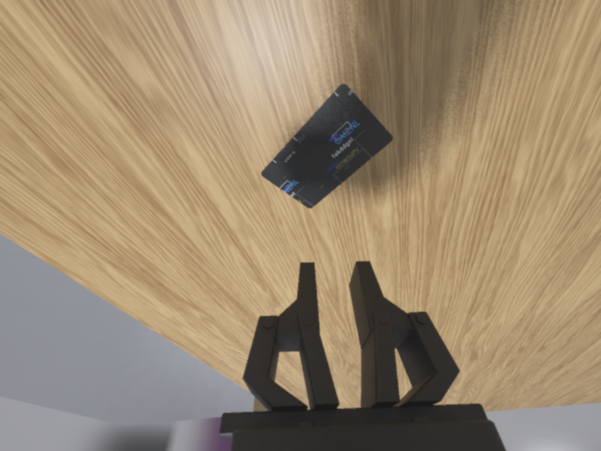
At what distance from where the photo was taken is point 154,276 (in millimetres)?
286

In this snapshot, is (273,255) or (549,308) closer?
(273,255)

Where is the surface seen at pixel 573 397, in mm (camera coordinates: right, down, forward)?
(762, 478, 716)

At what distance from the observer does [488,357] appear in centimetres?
48.4

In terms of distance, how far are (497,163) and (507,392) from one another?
77.8 cm

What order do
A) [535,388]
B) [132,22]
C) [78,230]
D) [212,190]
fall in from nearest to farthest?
1. [132,22]
2. [212,190]
3. [78,230]
4. [535,388]

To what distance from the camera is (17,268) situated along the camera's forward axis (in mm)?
1446

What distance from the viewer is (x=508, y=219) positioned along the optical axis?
0.780 ft

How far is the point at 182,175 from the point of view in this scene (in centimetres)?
19.8

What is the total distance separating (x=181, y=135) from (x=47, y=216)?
155 mm

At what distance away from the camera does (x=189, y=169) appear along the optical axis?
0.194 meters

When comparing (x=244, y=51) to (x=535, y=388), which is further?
(x=535, y=388)

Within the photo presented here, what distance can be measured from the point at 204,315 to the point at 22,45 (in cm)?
30.4

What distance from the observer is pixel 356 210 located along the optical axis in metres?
0.226

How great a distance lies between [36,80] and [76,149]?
4.4 centimetres

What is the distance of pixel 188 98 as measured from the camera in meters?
0.160

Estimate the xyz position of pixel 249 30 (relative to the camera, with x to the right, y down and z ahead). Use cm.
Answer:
(-2.7, -10.4, 13.7)
